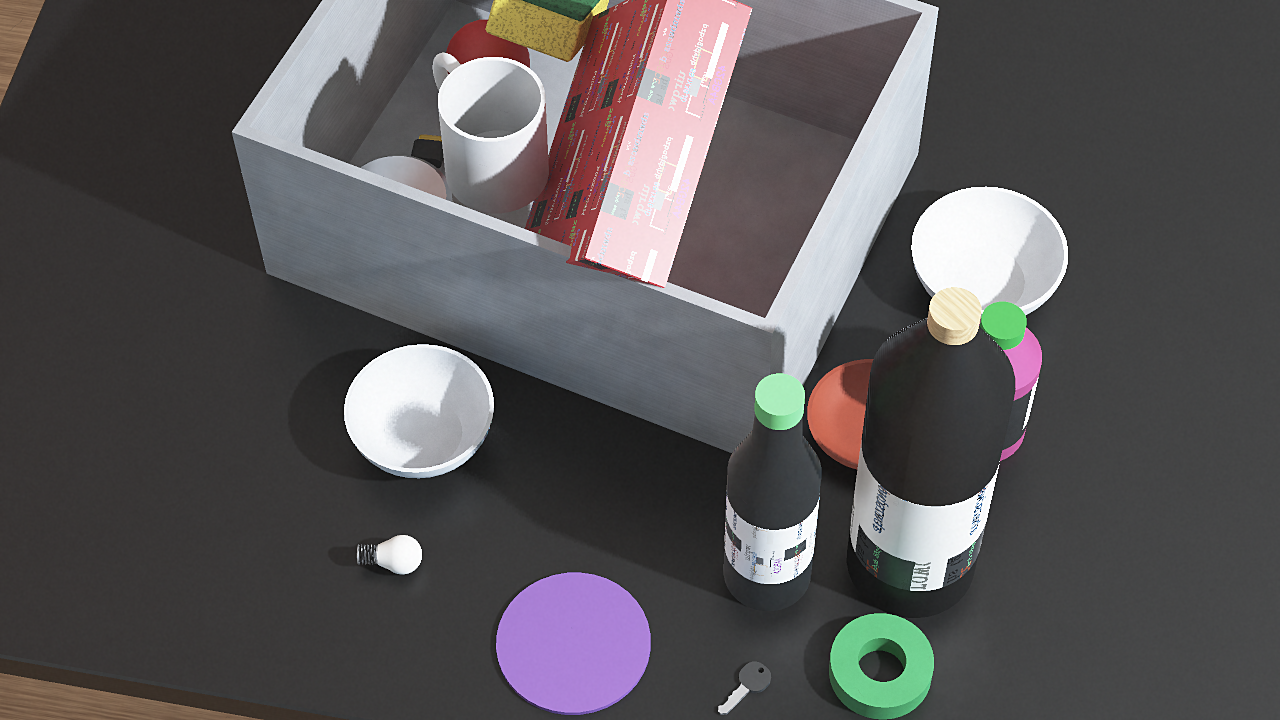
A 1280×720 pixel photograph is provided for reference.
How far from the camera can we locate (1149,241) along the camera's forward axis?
180.7 centimetres

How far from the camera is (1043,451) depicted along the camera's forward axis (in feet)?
5.615

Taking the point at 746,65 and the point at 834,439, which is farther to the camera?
the point at 746,65

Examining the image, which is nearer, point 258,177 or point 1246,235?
point 258,177

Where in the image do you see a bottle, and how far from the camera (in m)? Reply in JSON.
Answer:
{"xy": [772, 502], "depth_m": 1.525}

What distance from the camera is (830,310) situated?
1.736 meters

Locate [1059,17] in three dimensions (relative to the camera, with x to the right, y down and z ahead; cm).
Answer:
(33.2, -27.1, 192.5)

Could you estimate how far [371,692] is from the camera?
161.7cm

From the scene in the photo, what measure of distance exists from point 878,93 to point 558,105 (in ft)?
0.827

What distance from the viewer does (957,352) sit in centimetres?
141.5

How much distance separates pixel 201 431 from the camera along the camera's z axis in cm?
172.8

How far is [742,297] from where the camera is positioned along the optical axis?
1.781 m

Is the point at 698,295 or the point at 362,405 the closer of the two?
the point at 698,295

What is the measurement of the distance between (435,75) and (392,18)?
140mm

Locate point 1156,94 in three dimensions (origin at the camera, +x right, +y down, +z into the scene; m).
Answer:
(0.400, -0.206, 1.882)

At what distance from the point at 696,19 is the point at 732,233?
0.254 meters

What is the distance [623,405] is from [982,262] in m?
0.292

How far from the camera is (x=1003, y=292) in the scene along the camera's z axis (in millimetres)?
1779
